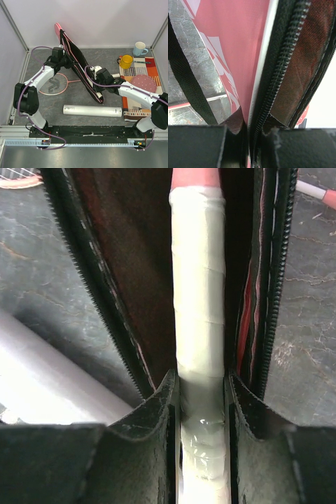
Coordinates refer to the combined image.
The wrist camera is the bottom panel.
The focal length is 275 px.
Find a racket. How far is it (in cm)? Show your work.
Location: (199, 322)
Edges: (176, 336), (223, 335)
Size in pixels = √((223 - 176)² + (336 - 335)²) = 47 px
Real size ≈ 2.2 cm
Depth = focal length · real size / size in pixels = 275 · 2.2 / 47 = 12.9 cm
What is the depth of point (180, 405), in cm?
12.6
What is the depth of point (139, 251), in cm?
14.7
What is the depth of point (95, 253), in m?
0.122
